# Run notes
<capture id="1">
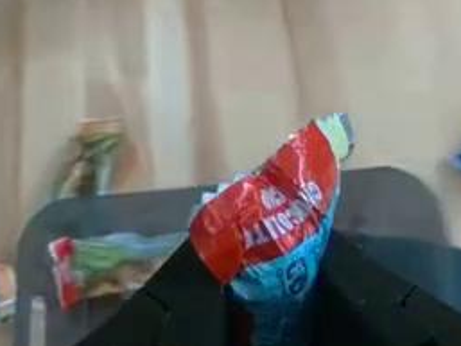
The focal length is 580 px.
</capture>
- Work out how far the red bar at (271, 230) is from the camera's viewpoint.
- 8.2 centimetres.
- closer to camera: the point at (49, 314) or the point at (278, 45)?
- The point at (49, 314).
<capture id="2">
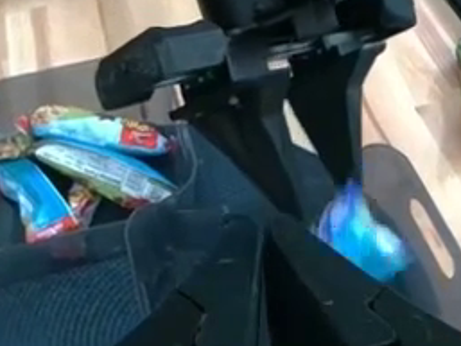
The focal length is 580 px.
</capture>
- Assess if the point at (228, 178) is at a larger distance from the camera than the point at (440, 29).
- Nope.
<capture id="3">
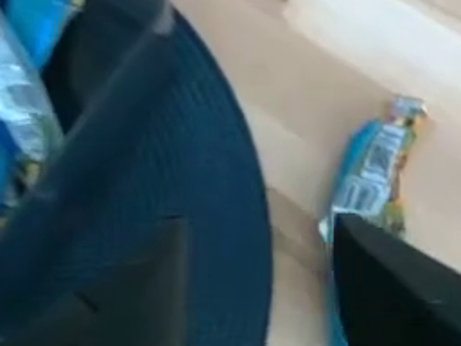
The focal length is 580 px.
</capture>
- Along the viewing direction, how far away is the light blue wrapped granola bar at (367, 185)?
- 26.5 centimetres.
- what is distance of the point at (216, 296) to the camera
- 28.2 centimetres.
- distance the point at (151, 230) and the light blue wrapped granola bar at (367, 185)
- 10.5 centimetres.
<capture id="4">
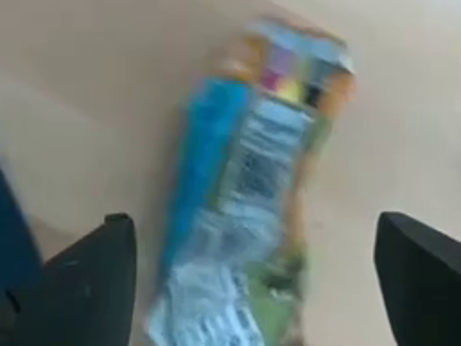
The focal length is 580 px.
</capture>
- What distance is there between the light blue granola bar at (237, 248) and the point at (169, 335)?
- 2.7 centimetres.
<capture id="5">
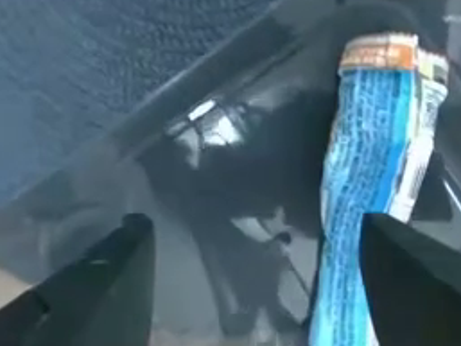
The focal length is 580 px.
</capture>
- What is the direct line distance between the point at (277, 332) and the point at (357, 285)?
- 4.9 centimetres.
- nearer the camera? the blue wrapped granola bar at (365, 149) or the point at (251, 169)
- The blue wrapped granola bar at (365, 149).
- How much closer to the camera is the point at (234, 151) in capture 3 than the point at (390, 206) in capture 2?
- 13.0 centimetres.
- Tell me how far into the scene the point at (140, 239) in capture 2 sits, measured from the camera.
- 38.9 centimetres.
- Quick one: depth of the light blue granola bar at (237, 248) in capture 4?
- 13.0 centimetres.
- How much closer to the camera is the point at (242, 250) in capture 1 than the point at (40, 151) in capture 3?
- 16.6 centimetres.
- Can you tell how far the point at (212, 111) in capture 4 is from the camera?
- 12.7 centimetres.
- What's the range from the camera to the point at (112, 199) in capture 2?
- 45.0 centimetres.
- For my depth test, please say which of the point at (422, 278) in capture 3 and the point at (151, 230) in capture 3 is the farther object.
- The point at (151, 230) in capture 3.
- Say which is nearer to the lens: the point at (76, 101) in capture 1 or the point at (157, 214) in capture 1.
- The point at (157, 214) in capture 1.
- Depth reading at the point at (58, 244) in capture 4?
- 14.5 centimetres.
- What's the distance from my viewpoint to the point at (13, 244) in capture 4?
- 14.1 centimetres.
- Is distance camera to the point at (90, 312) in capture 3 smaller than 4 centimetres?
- Nope.
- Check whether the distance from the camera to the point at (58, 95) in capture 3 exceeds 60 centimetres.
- Nope.
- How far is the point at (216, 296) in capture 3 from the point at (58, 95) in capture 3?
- 12.9 centimetres.
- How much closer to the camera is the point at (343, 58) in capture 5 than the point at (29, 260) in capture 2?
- 21.6 centimetres.
